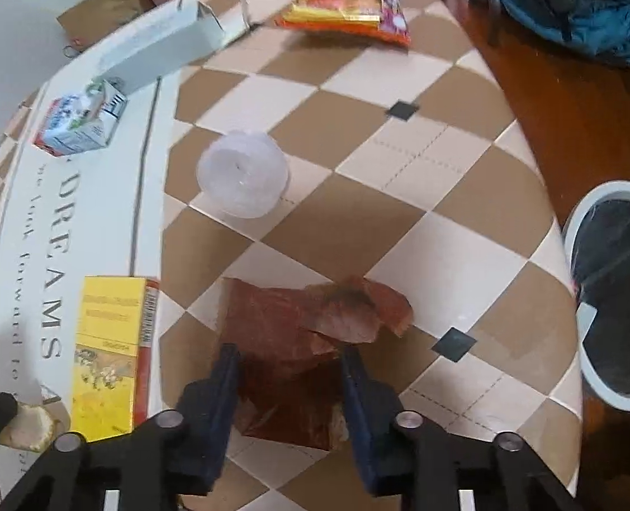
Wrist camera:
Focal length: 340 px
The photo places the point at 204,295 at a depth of 16.1 centimetres.
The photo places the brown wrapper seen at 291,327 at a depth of 12.3 centimetres.
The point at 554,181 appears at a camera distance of 53.7 centimetres.
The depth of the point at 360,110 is 16.9 centimetres.
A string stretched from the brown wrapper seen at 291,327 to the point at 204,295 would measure 5.9 centimetres.
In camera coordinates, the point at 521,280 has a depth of 12.8 centimetres.
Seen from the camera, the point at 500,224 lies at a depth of 13.6 centimetres.
